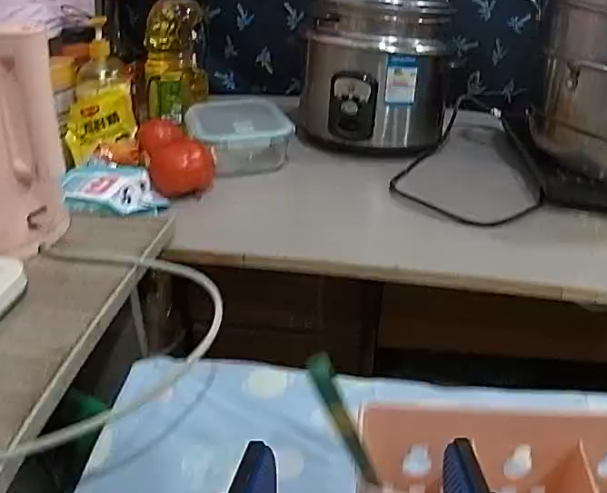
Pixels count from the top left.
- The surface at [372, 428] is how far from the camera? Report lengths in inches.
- 10.8 inches
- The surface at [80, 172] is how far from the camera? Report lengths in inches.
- 28.5 inches
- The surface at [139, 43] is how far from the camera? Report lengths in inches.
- 36.2 inches
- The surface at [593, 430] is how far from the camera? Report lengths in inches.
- 10.4 inches
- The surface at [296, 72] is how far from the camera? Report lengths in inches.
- 45.2 inches
